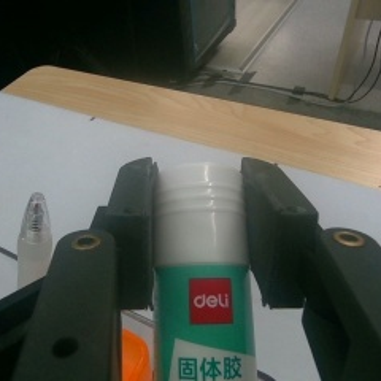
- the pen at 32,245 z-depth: 0.11 meters
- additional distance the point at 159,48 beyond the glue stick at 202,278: 1.31 meters
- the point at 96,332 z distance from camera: 0.05 meters
